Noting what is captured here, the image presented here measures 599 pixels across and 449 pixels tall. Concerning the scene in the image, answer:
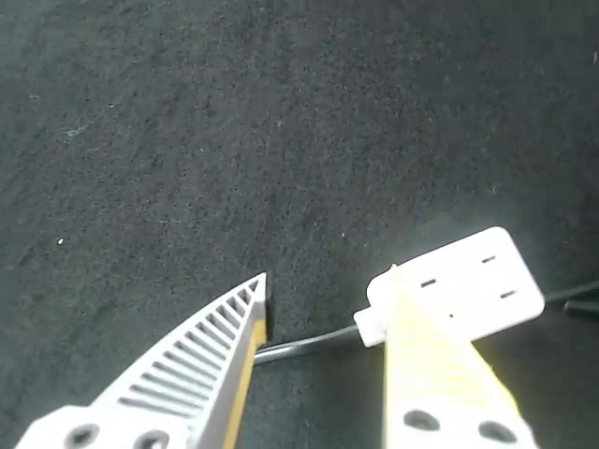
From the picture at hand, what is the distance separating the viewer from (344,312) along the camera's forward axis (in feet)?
0.521

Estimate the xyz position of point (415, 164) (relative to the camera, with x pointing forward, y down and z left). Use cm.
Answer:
(17.2, -2.3, -5.0)

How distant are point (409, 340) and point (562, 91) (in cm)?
13.7

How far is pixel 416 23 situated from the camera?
0.190m

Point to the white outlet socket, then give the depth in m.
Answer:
(473,282), 0.140 m

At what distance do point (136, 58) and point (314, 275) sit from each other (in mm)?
134

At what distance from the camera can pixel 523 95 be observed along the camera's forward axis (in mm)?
175

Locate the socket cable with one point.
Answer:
(299, 347)

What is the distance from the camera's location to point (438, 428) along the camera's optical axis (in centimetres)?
7.3

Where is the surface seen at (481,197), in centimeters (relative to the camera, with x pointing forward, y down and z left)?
(16.5, -0.9, -7.4)

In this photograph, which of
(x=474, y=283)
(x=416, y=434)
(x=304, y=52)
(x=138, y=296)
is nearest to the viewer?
(x=416, y=434)

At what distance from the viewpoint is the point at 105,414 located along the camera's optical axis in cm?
7.4

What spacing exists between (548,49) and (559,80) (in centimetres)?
1.6

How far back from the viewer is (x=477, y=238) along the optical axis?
0.473ft

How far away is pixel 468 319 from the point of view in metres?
0.137

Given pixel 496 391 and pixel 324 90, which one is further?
pixel 324 90

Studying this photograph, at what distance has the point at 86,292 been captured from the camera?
17.3cm

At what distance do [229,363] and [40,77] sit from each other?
0.186 metres
